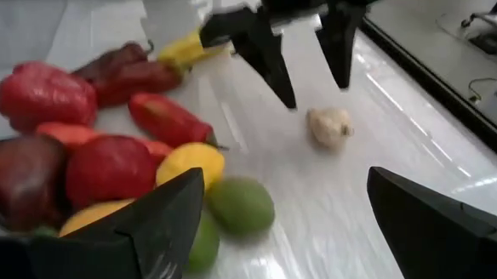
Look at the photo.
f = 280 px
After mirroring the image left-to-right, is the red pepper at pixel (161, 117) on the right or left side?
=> right
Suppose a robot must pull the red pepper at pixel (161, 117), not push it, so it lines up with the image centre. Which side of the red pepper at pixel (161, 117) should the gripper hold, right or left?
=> right
